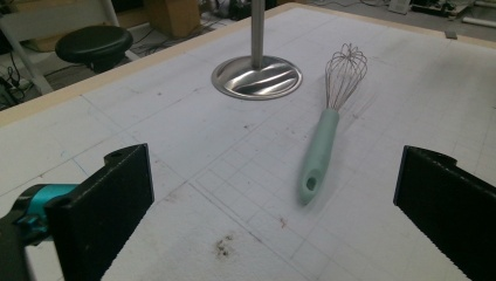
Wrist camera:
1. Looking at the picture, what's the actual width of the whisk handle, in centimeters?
About 2.3 centimetres
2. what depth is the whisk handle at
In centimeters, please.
About 25.7 centimetres
